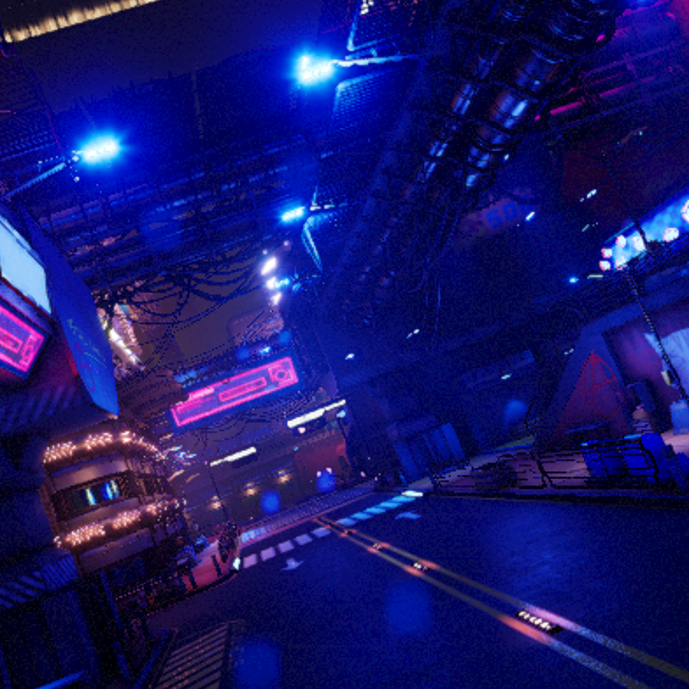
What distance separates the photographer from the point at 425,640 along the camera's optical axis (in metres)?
9.90

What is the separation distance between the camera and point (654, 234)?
36.7 m

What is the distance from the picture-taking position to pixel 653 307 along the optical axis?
67.4 feet

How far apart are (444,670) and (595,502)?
8.79m

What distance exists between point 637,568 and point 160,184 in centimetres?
2368

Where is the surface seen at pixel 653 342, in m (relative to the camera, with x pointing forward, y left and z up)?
(21.40, -10.71, -0.12)

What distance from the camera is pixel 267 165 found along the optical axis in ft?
89.0

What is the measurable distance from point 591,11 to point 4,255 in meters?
13.8

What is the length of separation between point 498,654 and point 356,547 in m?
13.5

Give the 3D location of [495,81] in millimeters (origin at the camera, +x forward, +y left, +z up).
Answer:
(16169, -3792, 6733)

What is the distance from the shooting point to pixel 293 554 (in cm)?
2530

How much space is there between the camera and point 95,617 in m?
15.2

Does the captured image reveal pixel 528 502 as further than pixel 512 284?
No

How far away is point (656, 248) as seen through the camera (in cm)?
2148

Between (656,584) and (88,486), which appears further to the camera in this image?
(88,486)

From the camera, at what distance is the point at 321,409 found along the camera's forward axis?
41376 millimetres

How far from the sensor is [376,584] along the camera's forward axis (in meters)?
14.9

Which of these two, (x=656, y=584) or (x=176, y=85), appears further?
(x=176, y=85)

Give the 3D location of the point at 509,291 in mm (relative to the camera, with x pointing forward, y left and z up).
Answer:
(40900, -11026, 3312)

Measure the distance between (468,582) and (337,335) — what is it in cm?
2574

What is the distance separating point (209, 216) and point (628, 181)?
26.6 metres

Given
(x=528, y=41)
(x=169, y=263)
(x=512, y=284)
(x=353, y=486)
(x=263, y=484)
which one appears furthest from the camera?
(x=263, y=484)

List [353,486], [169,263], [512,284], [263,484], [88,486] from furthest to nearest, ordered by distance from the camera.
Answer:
[263,484]
[353,486]
[512,284]
[88,486]
[169,263]
